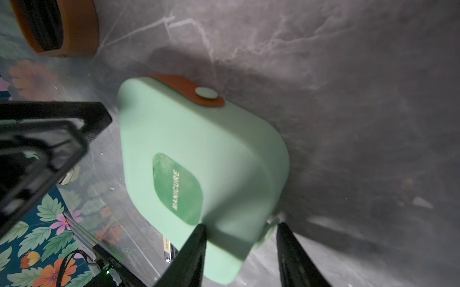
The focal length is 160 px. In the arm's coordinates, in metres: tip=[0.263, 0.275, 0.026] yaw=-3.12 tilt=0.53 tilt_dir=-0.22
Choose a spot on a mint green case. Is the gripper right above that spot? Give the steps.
Mint green case: pixel (199, 139)
Going straight down, the gripper lands at: (234, 233)
Offset right in the picture ≈ -0.012 m
Offset up in the picture ≈ 0.056 m
Picture right, in the arm's axes = (cos(yaw), sin(yaw)) = (cos(-3.12), sin(-3.12)) = (-1.000, -0.022)
Picture up, in the arm's axes = (-sin(yaw), cos(yaw)) = (0.022, -1.000)
Move = offset right × picture right + offset up × picture up = -0.012 × (-1.000, -0.022) + 0.056 × (0.022, -1.000) = (0.013, -0.056) m
New position = tip + move = (0.263, 0.275) + (0.013, -0.056) = (0.276, 0.219) m
Length of the move = √(0.013² + (-0.056)²) = 0.057 m
Lined up (within 0.02 m)? 0.057 ≥ 0.02, so no
